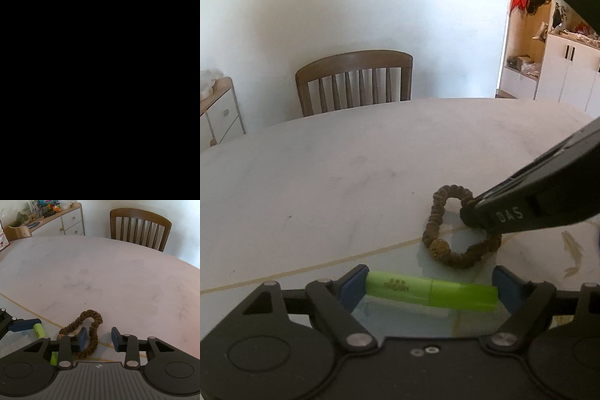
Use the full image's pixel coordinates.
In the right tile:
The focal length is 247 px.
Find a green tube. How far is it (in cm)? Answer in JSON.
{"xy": [431, 291], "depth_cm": 14.0}
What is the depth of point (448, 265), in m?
0.173
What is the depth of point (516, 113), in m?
0.405
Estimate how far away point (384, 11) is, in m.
0.731
